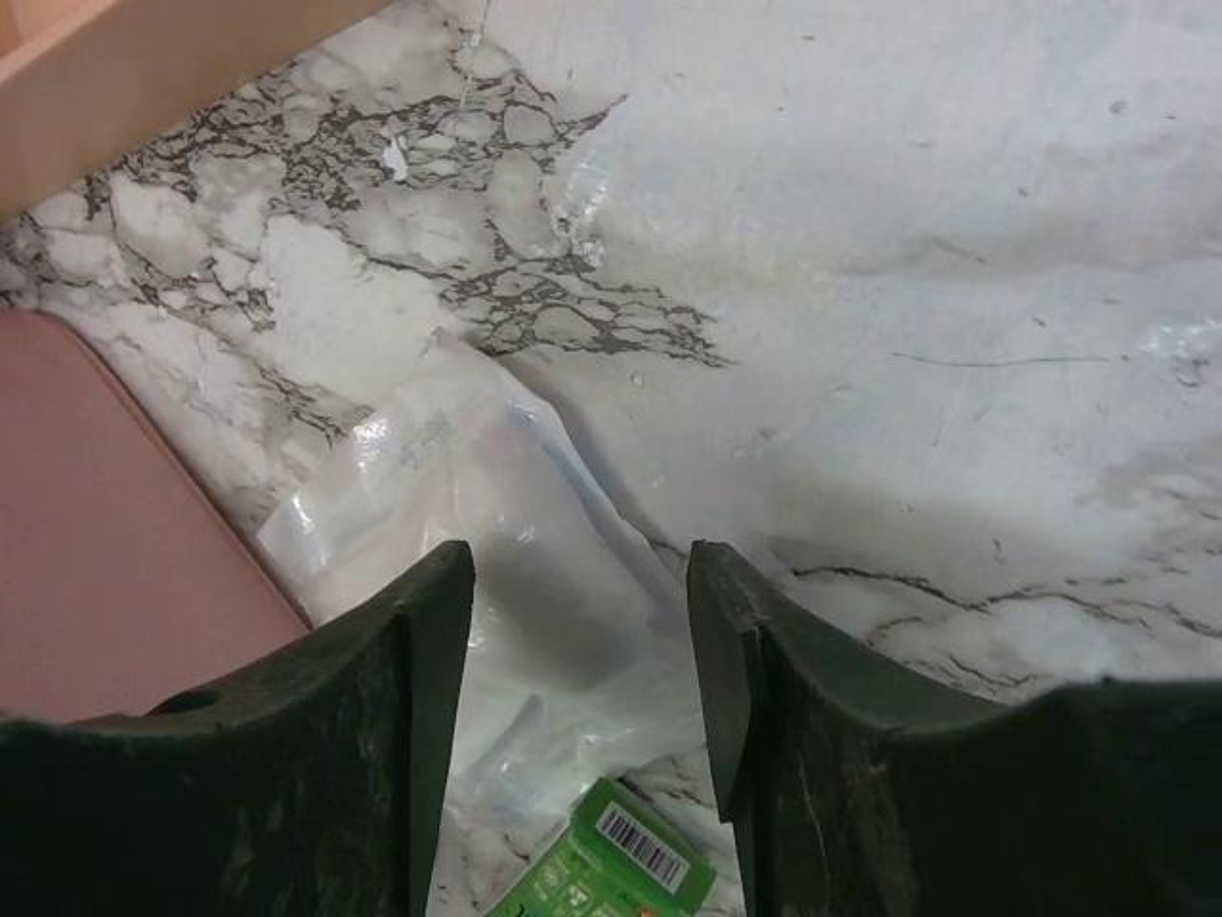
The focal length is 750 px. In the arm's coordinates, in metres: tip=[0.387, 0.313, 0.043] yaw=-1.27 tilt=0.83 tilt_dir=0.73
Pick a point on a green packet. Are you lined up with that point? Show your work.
Green packet: pixel (617, 864)
Going straight down, the gripper lands at: (594, 545)
Error right in the image ≈ 0.005 m
Error up in the image ≈ -0.073 m
Image right, in the arm's axes = (cos(yaw), sin(yaw)) = (cos(-1.27), sin(-1.27)) = (0.296, -0.955)
Image up, in the arm's axes = (-sin(yaw), cos(yaw)) = (0.955, 0.296)
Move = error right × image right + error up × image up = 0.005 × (0.296, -0.955) + (-0.073) × (0.955, 0.296) = (-0.068, -0.026) m
New position = tip + move = (0.387, 0.313) + (-0.068, -0.026) = (0.319, 0.287) m
Distance to move = √((-0.068)² + (-0.026)²) = 0.073 m
Lined up (within 0.02 m)? 0.073 ≥ 0.02, so no
